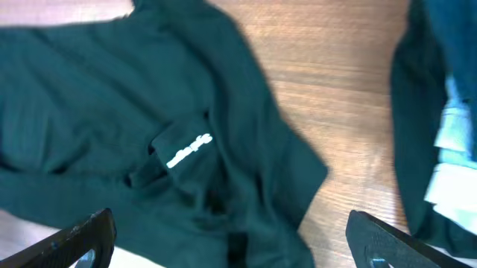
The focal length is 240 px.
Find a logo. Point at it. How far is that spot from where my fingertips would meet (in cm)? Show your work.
Where the fingertips would meet: at (235, 222), depth: about 9.5 cm
Logo: at (188, 150), depth: about 28.2 cm
Ahead = object depth - fingertip depth = 28.2 - 9.5 = 18.7 cm
Right of the fingertips: about -5.6 cm
Down from the fingertips: about -1.4 cm
Distance = sqrt(ahead^2 + right^2 + down^2) = sqrt(18.7^2 + (-5.6)^2 + (-1.4)^2) = 19.6 cm
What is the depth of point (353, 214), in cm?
9.3
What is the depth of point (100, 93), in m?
0.340
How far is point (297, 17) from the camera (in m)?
0.285
